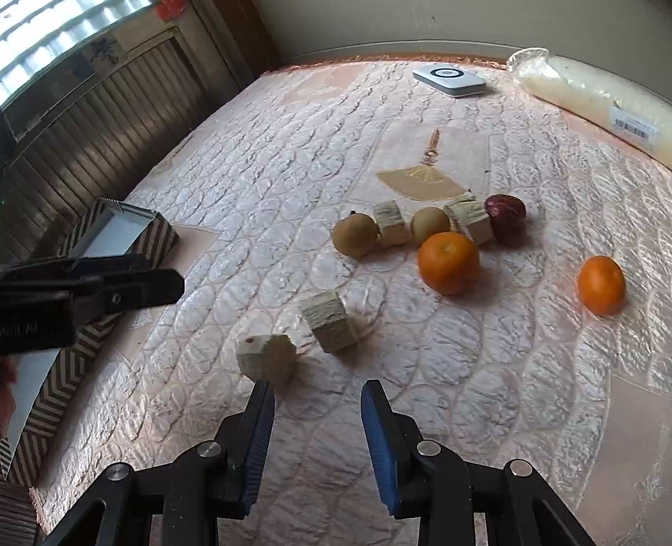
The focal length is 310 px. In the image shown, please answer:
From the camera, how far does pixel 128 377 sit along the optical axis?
19.1 cm

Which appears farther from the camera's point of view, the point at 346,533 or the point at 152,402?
the point at 152,402

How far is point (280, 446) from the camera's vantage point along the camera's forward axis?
0.455 feet

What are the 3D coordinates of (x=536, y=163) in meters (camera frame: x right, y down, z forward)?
(0.170, -0.098, 0.214)

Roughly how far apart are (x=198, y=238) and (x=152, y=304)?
14.6 centimetres

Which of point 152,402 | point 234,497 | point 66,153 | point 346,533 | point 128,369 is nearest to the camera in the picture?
point 234,497

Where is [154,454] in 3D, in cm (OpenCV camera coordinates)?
(-11.5, 11.3, 14.9)

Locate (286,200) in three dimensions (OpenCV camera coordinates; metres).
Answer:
(-0.040, -0.061, 0.254)

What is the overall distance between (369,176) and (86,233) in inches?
15.70

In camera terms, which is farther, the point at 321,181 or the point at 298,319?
the point at 321,181

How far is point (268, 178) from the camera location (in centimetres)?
28.7

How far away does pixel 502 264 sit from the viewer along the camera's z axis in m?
0.168

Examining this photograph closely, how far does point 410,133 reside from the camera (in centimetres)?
27.4

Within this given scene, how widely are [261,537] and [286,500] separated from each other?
26 mm

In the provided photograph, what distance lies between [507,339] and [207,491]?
149 mm

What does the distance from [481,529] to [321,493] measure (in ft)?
0.259

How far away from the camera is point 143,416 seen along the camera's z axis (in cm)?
16.7

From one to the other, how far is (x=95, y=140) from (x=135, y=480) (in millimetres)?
607

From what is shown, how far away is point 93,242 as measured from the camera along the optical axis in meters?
0.349

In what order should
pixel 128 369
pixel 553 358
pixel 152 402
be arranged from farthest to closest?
pixel 128 369 → pixel 152 402 → pixel 553 358

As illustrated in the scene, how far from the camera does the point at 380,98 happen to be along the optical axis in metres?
0.337

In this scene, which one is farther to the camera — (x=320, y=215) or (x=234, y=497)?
(x=320, y=215)

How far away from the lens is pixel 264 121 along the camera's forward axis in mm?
390
